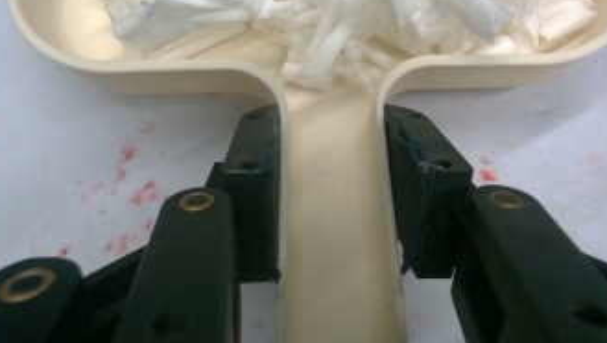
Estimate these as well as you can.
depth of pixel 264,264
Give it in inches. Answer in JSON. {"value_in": 3.0}
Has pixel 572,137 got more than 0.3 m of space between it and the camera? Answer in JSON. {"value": false}
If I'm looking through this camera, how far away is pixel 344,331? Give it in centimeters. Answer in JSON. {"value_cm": 9.4}
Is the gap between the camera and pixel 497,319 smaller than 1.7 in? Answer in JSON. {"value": false}
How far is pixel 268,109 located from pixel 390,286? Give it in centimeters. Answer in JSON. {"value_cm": 5.1}
